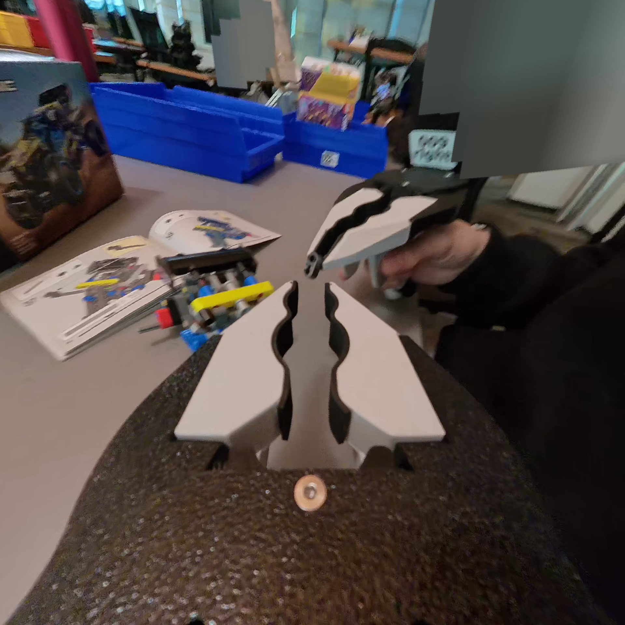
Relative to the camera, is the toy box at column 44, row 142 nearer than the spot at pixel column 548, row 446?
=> No.
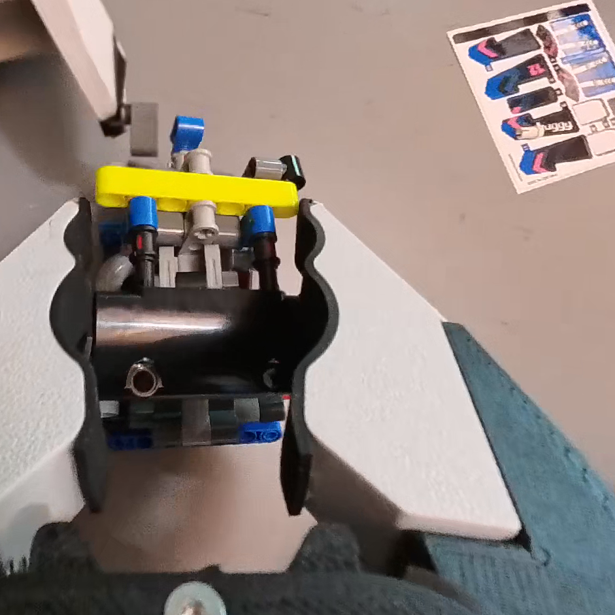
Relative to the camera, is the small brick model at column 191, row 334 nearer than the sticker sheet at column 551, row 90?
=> Yes.
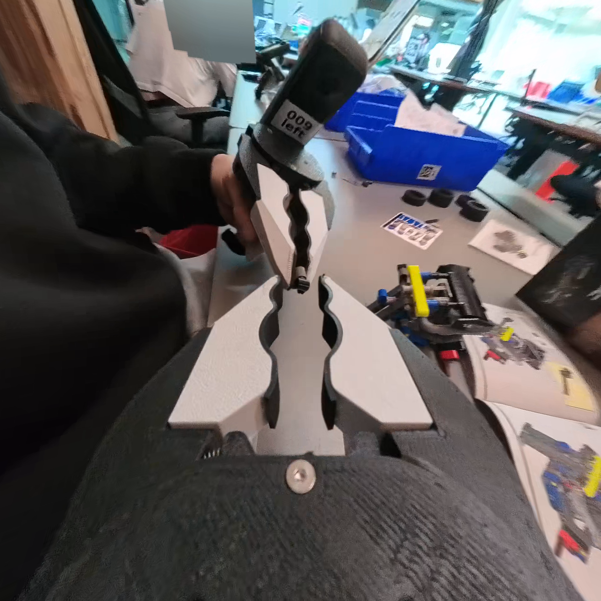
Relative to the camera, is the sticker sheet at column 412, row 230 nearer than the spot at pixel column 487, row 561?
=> No.
